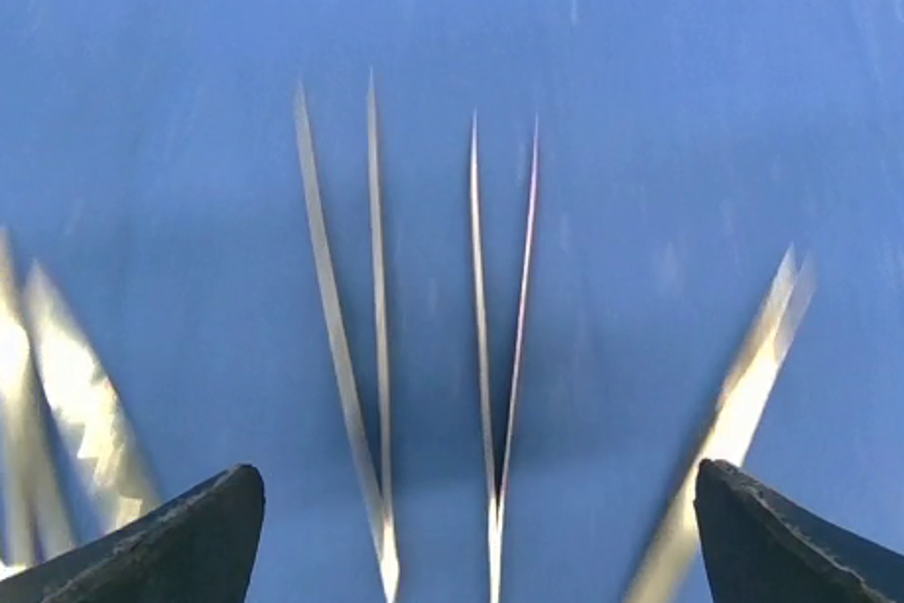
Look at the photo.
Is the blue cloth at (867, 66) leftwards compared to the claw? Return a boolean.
False
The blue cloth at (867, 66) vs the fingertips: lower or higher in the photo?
The blue cloth at (867, 66) is higher in the photo.
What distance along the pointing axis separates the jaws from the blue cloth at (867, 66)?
About 107 millimetres, forward only.
